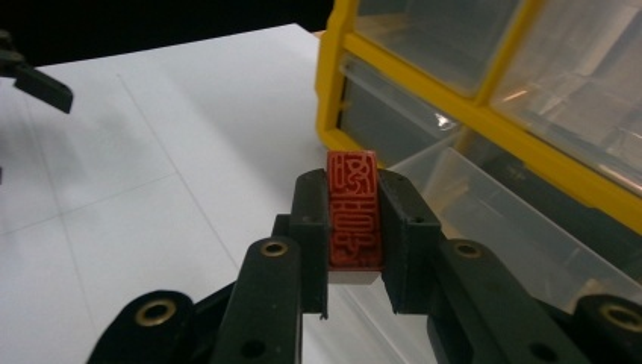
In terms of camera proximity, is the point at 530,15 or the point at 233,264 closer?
the point at 530,15

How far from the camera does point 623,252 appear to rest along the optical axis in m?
0.17

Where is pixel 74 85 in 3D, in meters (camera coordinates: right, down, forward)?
(-0.279, -0.109, 0.371)

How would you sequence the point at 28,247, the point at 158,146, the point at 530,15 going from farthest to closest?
1. the point at 158,146
2. the point at 28,247
3. the point at 530,15

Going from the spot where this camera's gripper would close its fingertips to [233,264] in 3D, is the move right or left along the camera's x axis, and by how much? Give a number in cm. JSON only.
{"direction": "left", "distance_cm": 7.3}

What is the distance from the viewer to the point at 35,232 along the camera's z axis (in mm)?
243

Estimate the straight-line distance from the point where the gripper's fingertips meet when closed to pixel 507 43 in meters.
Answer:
0.13

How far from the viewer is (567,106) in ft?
0.55

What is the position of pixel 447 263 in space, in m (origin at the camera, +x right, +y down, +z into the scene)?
(0.026, 0.017, 0.067)

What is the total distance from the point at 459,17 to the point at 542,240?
13.5cm

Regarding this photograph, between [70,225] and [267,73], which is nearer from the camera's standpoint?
[70,225]

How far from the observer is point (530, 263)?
0.607 feet

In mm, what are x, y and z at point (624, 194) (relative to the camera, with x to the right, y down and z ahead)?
(145, 6, 156)

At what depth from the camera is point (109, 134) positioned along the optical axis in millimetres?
324

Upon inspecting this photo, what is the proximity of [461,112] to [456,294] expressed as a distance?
16.7 cm

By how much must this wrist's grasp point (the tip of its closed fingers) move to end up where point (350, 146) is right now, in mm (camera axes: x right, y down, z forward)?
(19, -40, 198)

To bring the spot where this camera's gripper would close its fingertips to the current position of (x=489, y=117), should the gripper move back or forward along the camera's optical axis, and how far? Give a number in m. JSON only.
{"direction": "forward", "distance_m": 0.079}

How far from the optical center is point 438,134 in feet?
0.72

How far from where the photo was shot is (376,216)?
0.09 m

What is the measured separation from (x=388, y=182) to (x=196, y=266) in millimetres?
192

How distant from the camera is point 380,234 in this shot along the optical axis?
0.09 m

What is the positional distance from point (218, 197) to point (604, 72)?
0.871 ft

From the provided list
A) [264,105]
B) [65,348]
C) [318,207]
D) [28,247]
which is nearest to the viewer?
[318,207]

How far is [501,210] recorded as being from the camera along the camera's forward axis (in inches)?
7.36

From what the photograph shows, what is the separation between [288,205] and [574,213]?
0.20 m

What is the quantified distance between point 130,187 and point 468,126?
269 mm
